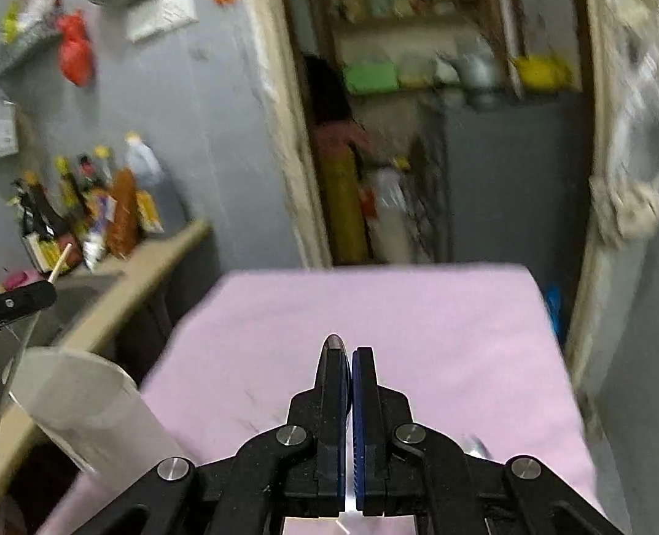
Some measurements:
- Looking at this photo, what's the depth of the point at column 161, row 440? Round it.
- About 25 centimeters from the camera.
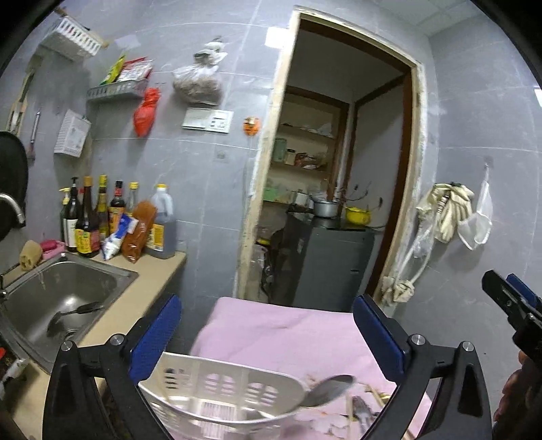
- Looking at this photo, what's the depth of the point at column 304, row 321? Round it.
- About 49 centimeters from the camera.
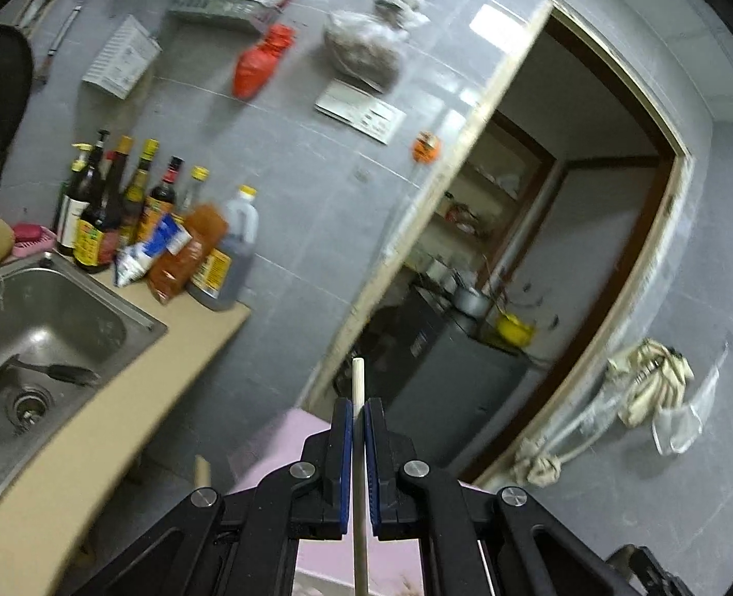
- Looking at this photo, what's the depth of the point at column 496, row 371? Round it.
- About 120 centimeters from the camera.
